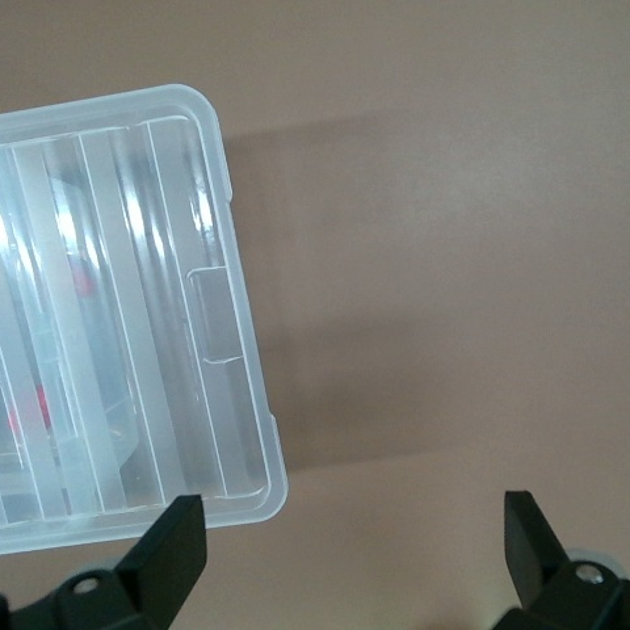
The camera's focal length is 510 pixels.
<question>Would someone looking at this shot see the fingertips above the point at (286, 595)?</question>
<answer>yes</answer>
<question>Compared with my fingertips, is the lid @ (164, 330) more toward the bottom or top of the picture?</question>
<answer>top</answer>
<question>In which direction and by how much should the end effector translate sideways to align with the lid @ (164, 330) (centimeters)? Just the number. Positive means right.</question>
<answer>-21.1</answer>
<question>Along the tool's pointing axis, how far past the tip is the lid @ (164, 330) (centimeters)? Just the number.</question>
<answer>34.8</answer>
